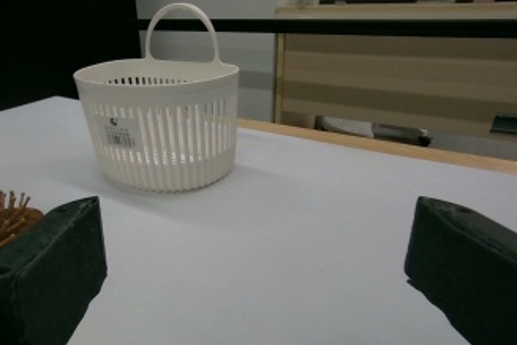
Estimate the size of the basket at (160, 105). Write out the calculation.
Actual size ~ 14.3 cm
Edge pixels: (87, 123), (237, 81)
Apparent size = sqrt((237 - 87)**2 + (123 - 81)**2) = 156 px
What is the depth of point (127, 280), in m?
0.223
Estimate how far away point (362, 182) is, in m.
0.328
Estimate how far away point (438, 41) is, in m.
1.128
